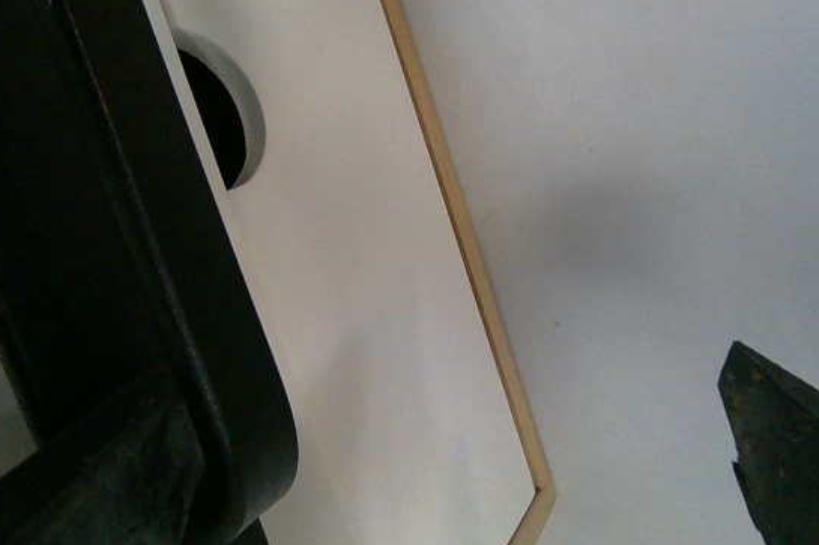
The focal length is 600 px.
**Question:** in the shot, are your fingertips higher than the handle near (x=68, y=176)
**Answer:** no

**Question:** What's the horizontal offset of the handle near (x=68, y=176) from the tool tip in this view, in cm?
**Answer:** 5.7 cm left

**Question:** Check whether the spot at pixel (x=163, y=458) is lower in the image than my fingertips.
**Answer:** yes

